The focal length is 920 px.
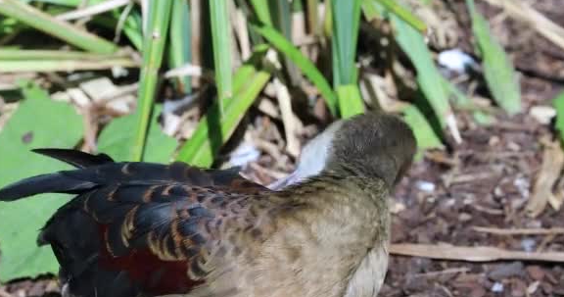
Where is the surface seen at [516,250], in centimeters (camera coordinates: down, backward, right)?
(37, -329, 84)

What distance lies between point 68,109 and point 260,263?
4.27 feet

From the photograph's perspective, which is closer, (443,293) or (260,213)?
(260,213)

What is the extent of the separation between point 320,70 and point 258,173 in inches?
19.1

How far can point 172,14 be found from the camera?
330 cm

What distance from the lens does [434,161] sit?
361cm

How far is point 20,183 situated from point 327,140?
3.19ft

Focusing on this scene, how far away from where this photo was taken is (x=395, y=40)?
3720mm

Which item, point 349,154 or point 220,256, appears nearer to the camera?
point 220,256

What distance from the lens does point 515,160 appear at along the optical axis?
3.64 meters

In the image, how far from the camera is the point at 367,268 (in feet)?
8.32

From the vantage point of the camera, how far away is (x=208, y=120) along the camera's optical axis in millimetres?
3284

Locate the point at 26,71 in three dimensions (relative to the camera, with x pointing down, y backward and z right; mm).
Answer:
(-288, -3410, -949)

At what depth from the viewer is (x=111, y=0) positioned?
3.41 m

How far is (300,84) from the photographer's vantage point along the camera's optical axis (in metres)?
3.52

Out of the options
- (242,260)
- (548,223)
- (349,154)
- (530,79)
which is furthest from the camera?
(530,79)

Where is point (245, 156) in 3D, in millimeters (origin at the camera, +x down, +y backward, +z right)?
(30, -3530, -142)

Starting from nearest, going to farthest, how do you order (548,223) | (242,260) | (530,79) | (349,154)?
(242,260) < (349,154) < (548,223) < (530,79)

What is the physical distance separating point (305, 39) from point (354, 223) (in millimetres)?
1168

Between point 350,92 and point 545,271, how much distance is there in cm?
93

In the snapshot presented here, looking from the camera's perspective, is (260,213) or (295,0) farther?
(295,0)

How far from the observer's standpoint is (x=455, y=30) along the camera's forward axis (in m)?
4.09

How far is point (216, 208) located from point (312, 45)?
4.17ft
